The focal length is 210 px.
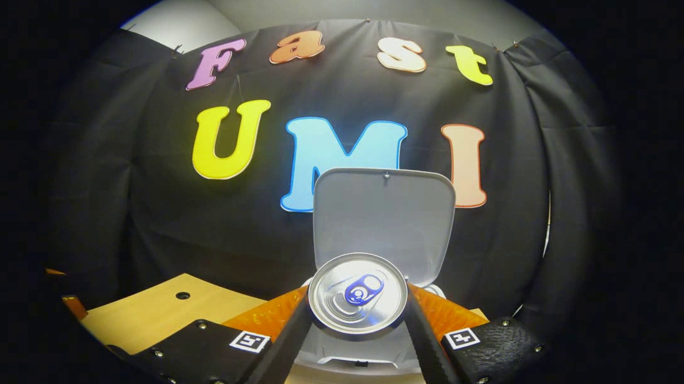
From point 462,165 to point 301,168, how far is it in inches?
18.77

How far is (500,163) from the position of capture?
1.679 feet

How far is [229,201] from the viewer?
559 millimetres

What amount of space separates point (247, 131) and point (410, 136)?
0.50 m

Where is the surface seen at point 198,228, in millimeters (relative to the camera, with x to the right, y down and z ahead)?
(-503, 134, 561)

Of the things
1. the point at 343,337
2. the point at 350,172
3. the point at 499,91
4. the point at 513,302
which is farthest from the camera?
the point at 499,91

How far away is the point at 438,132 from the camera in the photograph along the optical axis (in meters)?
0.54

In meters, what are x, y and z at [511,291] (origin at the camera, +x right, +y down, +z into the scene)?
(0.626, 0.418, 0.456)

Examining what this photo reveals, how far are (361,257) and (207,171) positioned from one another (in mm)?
626

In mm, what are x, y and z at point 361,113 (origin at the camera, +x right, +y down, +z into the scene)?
(56, -271, 562)

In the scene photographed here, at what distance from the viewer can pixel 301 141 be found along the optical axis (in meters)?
0.56

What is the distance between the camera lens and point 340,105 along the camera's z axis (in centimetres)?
56.7

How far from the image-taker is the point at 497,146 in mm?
517

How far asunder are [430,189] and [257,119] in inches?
22.21

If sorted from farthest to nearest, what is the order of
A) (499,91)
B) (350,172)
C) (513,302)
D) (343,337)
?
(499,91) → (513,302) → (350,172) → (343,337)

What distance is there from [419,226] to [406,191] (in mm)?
61

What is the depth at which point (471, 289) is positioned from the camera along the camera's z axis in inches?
19.72

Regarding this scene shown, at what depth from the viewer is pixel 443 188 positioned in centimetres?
25.5

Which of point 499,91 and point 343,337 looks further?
point 499,91

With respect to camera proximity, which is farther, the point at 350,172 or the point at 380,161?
the point at 380,161

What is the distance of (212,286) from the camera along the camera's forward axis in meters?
0.53

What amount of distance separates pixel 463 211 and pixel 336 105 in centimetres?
53.5
